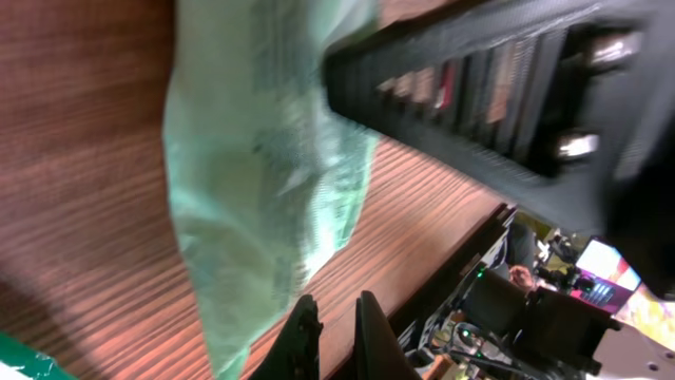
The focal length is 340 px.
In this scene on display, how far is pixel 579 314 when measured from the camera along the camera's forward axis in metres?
0.342

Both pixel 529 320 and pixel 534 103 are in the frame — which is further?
pixel 529 320

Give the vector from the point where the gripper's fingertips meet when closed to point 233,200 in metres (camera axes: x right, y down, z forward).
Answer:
(-0.031, -0.031, 0.009)

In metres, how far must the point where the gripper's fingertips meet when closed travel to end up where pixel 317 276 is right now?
0.107

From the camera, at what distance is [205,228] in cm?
10.9

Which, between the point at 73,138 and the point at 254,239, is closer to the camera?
the point at 73,138

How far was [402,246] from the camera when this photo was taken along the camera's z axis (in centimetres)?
27.9

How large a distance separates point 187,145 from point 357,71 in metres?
0.051

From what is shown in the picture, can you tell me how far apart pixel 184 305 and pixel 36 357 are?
0.049m

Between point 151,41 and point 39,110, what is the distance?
0.029 m

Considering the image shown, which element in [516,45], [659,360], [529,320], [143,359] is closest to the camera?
[516,45]

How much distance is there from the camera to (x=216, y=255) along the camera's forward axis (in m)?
0.114

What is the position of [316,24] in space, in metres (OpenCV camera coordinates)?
(-0.006, -0.044, 0.090)

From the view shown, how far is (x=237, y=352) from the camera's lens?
0.421 feet

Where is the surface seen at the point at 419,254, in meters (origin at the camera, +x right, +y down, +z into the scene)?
(0.076, 0.060, 0.322)

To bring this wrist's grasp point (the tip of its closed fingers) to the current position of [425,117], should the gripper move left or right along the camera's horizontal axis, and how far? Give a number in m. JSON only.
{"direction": "right", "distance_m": 0.023}

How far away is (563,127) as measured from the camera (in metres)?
0.080

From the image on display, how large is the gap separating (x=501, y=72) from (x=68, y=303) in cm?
13.4

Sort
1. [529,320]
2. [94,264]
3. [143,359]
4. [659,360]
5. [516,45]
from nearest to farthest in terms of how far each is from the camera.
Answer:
1. [516,45]
2. [94,264]
3. [143,359]
4. [659,360]
5. [529,320]

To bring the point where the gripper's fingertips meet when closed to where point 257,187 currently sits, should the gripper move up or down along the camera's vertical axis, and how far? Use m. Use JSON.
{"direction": "up", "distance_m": 0.035}

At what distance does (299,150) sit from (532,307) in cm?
37.8

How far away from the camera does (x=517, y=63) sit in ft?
0.248

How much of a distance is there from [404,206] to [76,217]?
191mm

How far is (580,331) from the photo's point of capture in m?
0.330

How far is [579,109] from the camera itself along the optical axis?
0.076 m

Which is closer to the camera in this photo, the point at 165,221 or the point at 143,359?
the point at 165,221

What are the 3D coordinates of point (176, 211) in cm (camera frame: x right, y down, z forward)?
(-5.1, 0.7, 10.7)
